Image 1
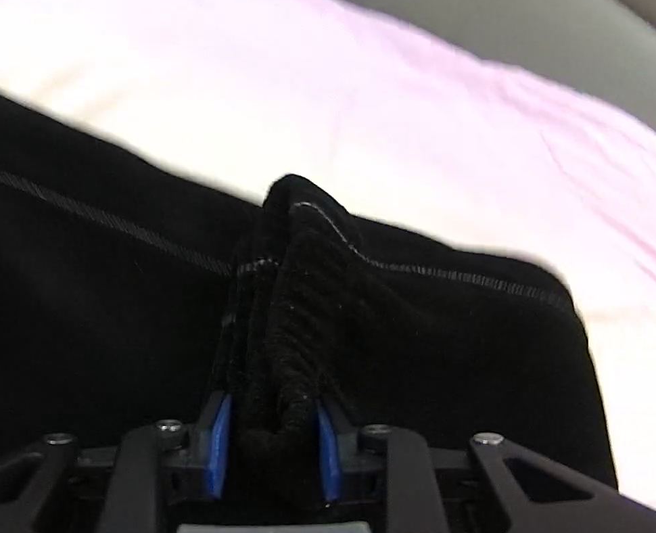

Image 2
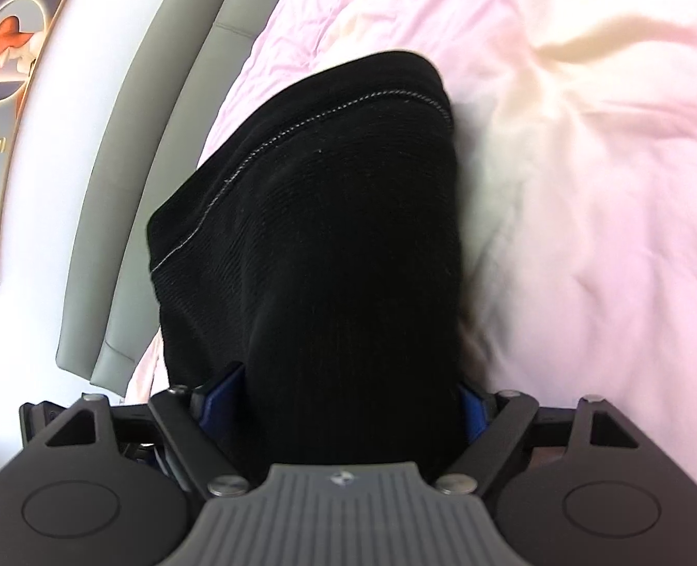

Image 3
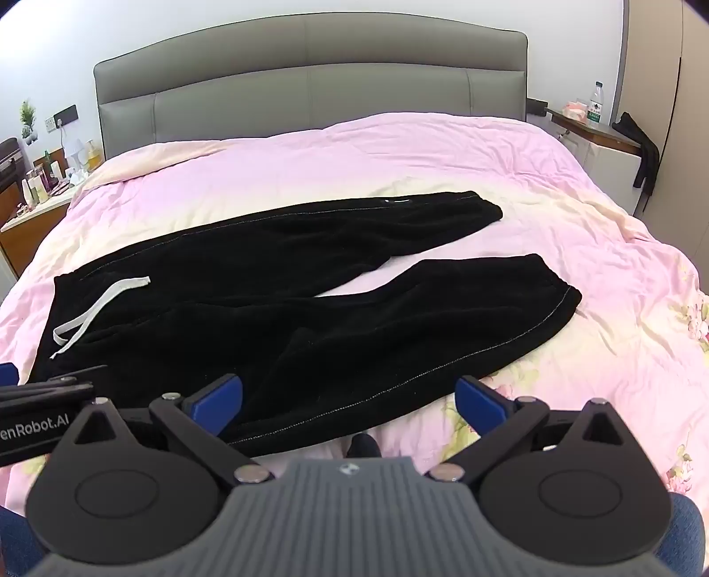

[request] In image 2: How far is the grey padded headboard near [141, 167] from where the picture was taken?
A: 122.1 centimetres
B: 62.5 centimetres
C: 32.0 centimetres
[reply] A
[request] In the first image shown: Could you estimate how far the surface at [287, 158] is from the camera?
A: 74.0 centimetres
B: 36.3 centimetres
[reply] B
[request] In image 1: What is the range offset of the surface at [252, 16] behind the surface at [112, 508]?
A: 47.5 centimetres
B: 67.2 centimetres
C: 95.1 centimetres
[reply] A
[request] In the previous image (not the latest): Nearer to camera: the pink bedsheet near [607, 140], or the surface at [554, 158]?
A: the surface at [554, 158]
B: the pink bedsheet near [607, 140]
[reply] B
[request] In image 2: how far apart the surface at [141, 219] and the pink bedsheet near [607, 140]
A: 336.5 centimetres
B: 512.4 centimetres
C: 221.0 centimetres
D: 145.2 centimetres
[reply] D
